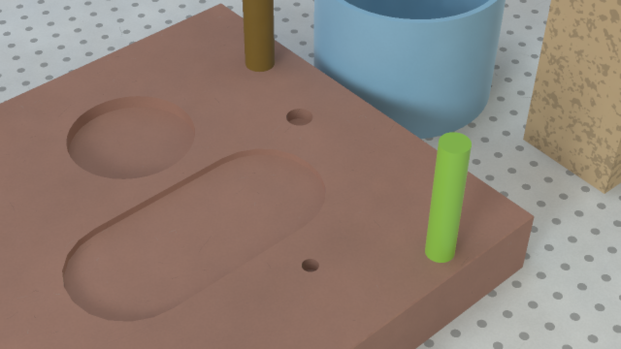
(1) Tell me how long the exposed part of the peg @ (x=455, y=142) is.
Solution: 53 mm
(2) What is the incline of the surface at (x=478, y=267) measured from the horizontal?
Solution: 90 deg
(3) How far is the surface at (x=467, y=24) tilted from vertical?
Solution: 0 deg
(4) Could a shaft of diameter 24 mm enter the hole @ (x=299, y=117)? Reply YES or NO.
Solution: NO
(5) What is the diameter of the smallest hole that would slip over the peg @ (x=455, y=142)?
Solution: 11 mm
